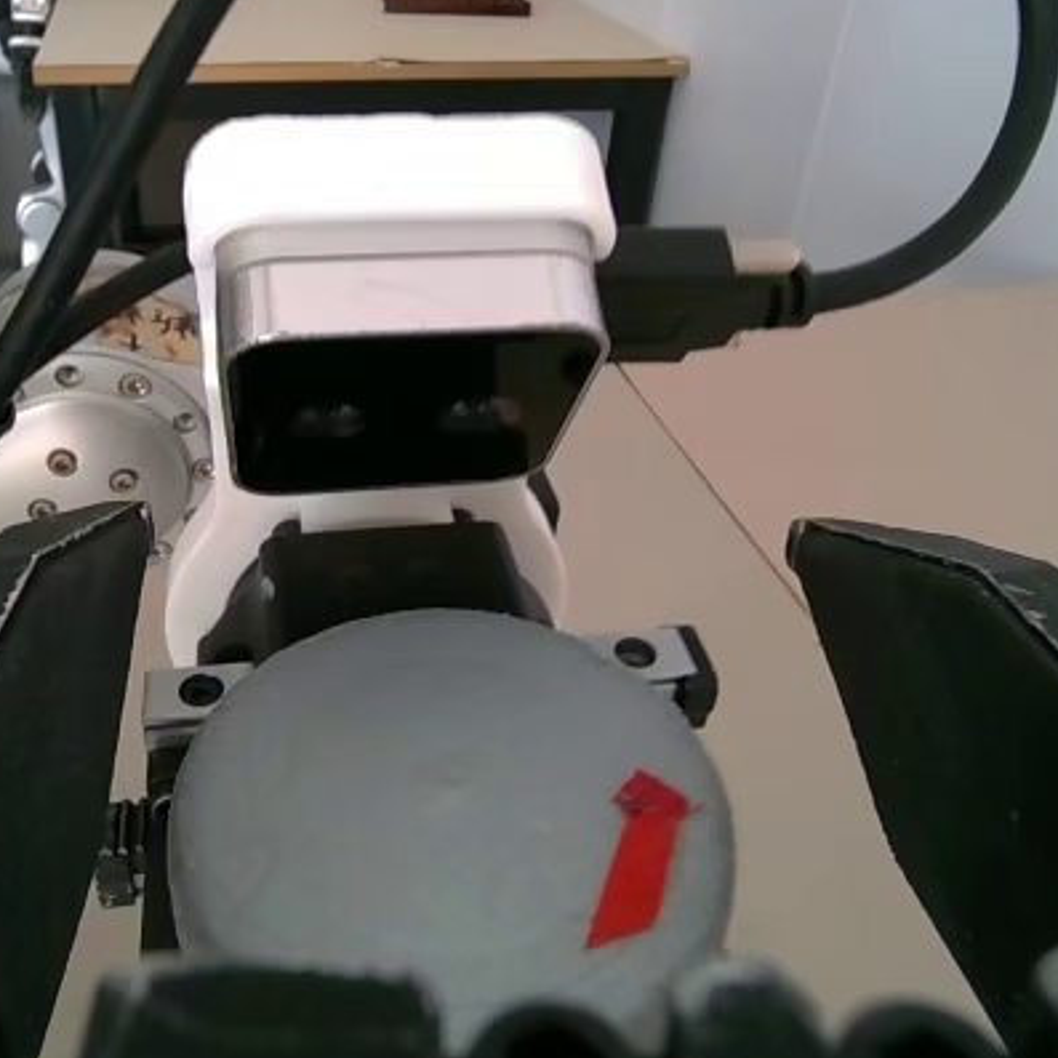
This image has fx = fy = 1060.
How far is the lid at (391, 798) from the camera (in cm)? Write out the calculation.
True size ≈ 4.8 cm
Opposite edges: (202, 732), (727, 916)
Apparent size = √((727 - 202)² + (916 - 732)²) = 556 px
Distance from the camera = focal length · true size / apparent size = 1060 · 4.8 / 556 = 9.2 cm
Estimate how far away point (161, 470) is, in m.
0.22
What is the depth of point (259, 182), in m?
0.11
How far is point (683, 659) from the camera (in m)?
0.14
